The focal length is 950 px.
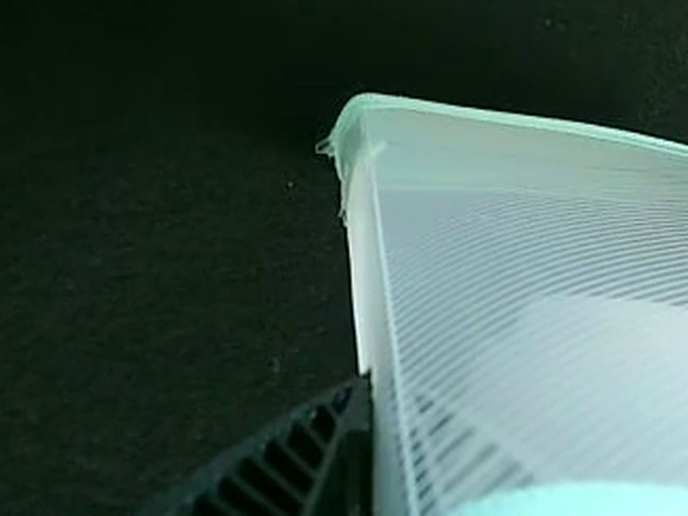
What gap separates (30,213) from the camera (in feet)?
0.81

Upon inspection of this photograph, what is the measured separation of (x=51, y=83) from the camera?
0.828 feet

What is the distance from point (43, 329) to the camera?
0.799ft

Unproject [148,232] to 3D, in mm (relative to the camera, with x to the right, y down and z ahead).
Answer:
(-50, -6, 252)

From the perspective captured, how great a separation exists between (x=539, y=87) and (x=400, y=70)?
44mm

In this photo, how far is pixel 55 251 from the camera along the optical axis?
24.7cm

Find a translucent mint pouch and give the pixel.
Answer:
(680, 329)

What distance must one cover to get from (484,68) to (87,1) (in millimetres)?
110

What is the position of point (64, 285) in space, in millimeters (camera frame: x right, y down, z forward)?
(-69, 7, 246)

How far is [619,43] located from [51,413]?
194 mm

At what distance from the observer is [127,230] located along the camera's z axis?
251 millimetres

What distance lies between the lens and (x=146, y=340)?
24.8 centimetres

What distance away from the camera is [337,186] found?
264 millimetres

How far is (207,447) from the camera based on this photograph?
0.25 metres

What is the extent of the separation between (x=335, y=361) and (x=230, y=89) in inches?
3.08
